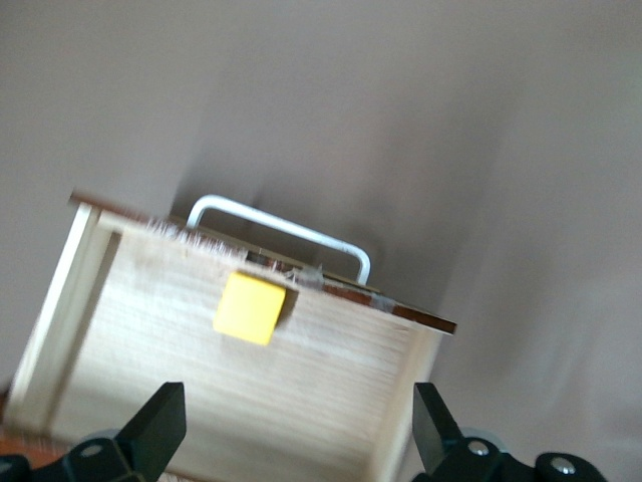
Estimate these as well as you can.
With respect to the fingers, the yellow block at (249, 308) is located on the left.
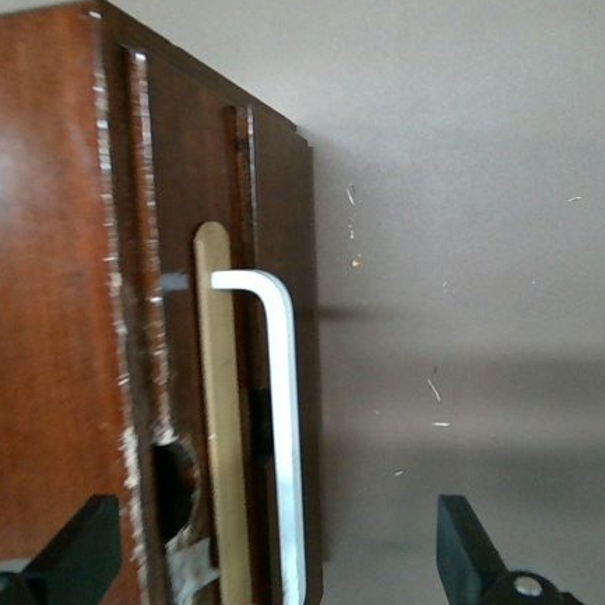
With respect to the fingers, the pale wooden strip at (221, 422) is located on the left.
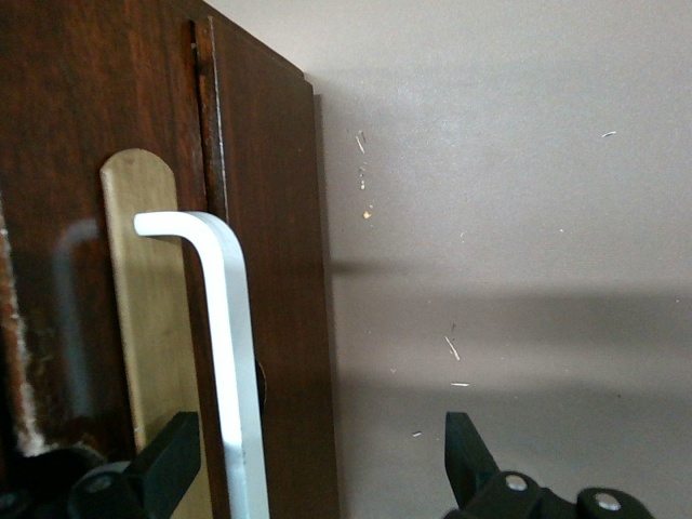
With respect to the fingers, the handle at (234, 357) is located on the left.
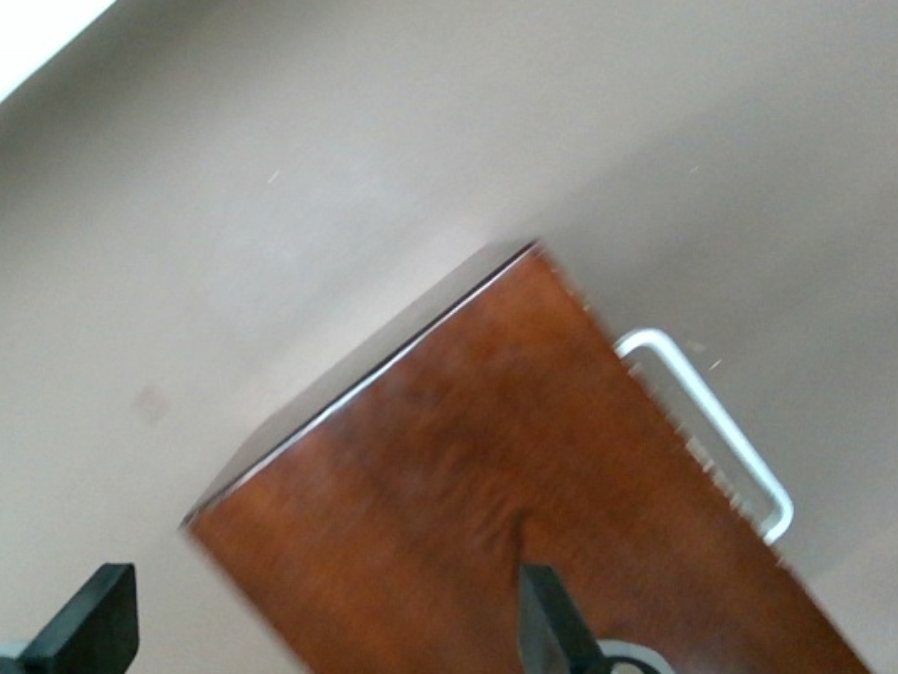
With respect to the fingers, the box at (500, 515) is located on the right.
